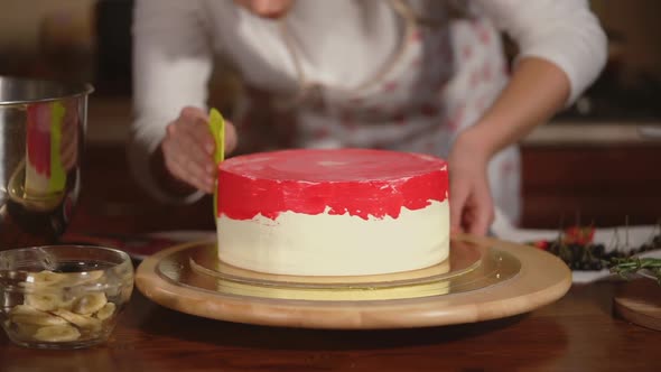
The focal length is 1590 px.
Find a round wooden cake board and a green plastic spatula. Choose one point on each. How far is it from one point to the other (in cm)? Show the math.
Round wooden cake board: at (364, 306), depth ≈ 118.8 cm
Green plastic spatula: at (220, 147), depth ≈ 139.1 cm
Gap in the image plane ≈ 17.4 cm
Depth gap = 139.1 - 118.8 = 20.3 cm
Distance = √(gap in the image plane² + depth gap²) = √(17.4² + 20.3²) = 26.7 cm
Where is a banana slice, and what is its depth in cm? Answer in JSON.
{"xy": [34, 316], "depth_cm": 118.7}
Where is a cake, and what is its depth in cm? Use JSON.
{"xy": [333, 212], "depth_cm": 127.1}
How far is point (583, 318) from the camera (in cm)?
128.8
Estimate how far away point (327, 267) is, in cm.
127.9
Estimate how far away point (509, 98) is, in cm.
160.6
